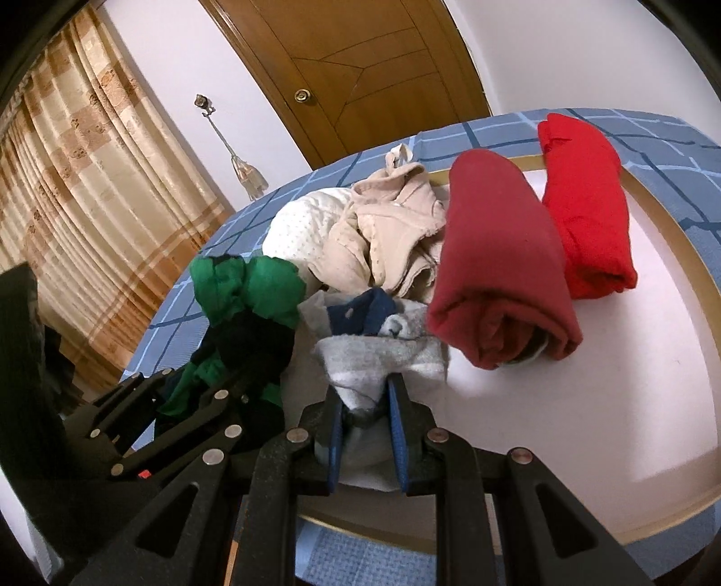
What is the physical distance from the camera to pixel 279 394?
0.144 metres

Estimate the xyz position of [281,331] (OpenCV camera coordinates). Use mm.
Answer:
(-45, 11, 147)

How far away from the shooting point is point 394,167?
0.209 meters

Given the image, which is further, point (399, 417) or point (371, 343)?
point (371, 343)

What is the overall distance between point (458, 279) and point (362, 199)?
0.105m

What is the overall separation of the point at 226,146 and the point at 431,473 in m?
1.340

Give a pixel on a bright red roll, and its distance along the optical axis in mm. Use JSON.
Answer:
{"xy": [586, 203], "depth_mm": 103}

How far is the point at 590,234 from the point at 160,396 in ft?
0.790

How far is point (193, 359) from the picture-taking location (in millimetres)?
129

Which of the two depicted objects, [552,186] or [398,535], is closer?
[398,535]

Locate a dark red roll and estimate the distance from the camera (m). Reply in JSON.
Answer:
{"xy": [500, 266], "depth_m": 0.082}

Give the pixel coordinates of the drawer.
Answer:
(690, 253)

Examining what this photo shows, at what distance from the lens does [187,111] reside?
0.793 m

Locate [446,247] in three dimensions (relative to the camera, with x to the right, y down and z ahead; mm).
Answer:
(35, -26, 110)

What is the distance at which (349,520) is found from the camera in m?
0.096

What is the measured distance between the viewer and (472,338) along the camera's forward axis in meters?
0.091

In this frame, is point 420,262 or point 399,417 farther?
point 420,262

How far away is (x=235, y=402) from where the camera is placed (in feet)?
0.361

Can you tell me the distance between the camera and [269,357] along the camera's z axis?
0.462 ft

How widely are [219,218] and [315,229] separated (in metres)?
1.187
